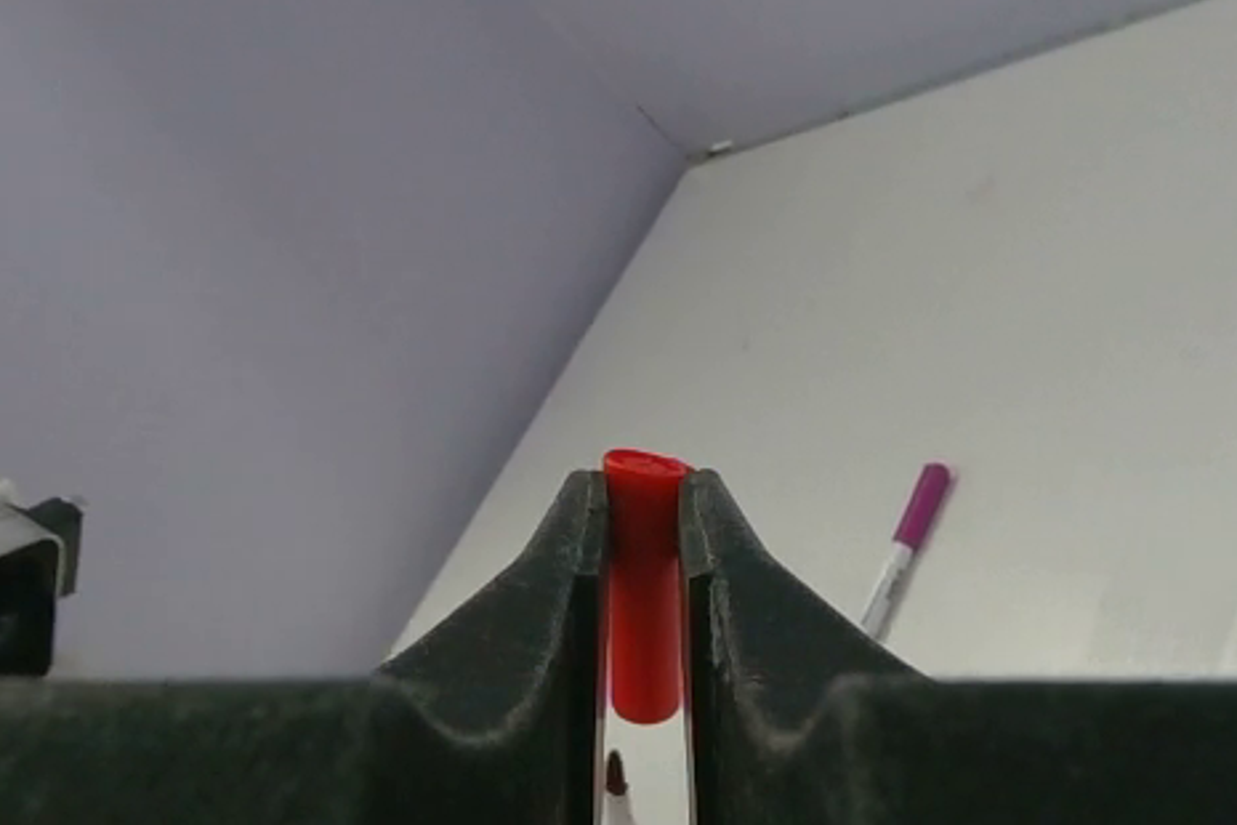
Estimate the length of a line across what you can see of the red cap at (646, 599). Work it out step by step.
Actual size ≈ 4.0 cm
Opposite edges: (646, 453), (646, 722)
Apparent size = 722 - 453 = 269 px
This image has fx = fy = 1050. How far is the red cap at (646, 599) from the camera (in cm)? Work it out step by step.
Distance = focal length * actual size / apparent size = 1050 * 4.0 / 269 = 15.6 cm
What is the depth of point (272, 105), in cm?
77.5
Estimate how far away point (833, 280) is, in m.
0.655
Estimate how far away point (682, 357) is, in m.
0.736
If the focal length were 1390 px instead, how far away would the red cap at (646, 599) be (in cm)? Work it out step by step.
Distance = focal length * actual size / apparent size = 1390 * 4.0 / 269 = 20.7 cm
